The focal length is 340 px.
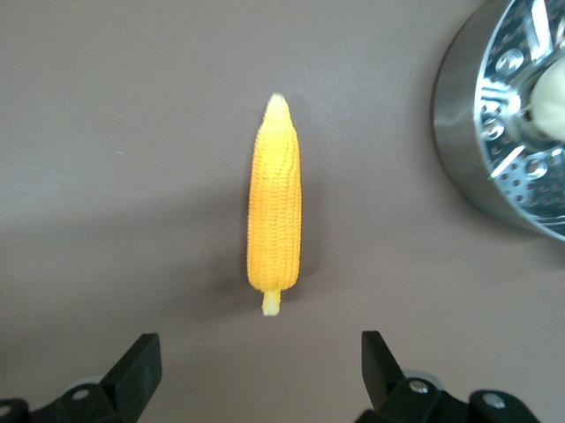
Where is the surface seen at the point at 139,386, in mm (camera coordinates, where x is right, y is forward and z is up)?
(-55, 128, -66)

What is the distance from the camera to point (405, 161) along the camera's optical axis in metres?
0.32

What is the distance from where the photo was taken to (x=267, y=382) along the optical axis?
372 millimetres

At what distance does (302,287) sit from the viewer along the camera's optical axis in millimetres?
349

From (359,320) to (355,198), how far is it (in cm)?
13.0

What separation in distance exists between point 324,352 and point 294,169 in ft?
0.66

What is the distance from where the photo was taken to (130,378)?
120mm

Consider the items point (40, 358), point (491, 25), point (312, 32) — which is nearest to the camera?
point (491, 25)

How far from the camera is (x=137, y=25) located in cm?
29.8

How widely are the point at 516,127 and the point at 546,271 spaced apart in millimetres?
152

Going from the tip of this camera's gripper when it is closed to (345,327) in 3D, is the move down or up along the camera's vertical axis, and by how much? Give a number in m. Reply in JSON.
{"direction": "down", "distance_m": 0.061}

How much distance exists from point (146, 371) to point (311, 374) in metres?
0.27

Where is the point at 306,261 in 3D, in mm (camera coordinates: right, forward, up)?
(22, 344, -49)

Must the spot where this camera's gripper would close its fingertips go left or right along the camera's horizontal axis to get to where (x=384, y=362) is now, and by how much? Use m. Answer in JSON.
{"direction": "right", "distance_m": 0.046}

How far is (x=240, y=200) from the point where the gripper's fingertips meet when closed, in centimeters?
18.4

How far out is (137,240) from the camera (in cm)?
33.8

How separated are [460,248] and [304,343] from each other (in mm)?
188

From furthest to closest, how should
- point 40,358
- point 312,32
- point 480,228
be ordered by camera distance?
point 40,358 > point 480,228 > point 312,32

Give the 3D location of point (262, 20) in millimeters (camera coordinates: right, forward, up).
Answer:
(-19, 298, 169)

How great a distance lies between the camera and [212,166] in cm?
32.4

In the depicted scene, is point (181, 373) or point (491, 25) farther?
point (181, 373)

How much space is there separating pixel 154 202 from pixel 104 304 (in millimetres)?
124

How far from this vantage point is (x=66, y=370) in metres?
0.37

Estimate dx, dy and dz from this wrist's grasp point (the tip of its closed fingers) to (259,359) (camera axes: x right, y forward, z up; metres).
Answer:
(-0.017, 0.202, -0.099)

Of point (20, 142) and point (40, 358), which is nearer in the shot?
point (20, 142)

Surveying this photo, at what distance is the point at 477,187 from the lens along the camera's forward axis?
0.917 feet

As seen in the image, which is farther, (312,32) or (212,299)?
(212,299)
